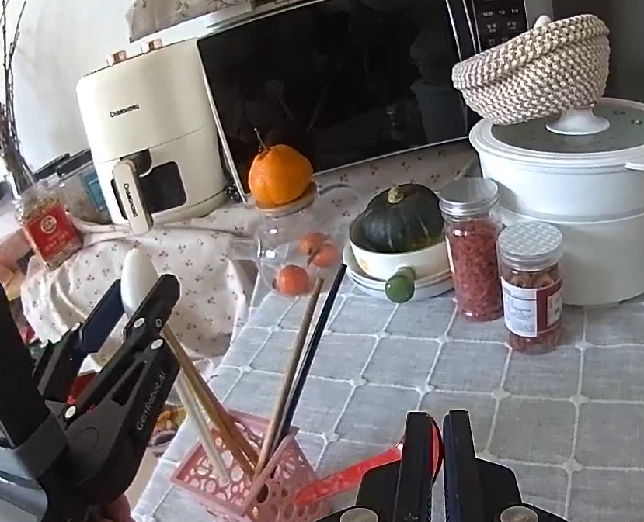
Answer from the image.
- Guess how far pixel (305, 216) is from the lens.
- approximately 61.3cm
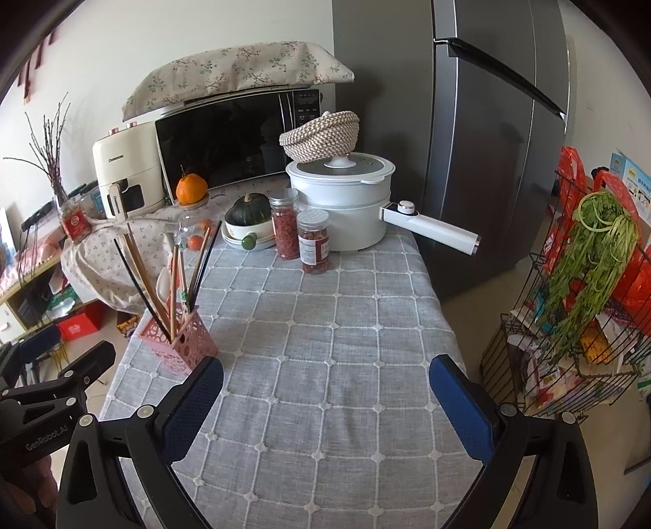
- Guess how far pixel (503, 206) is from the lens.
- approximately 64.2cm
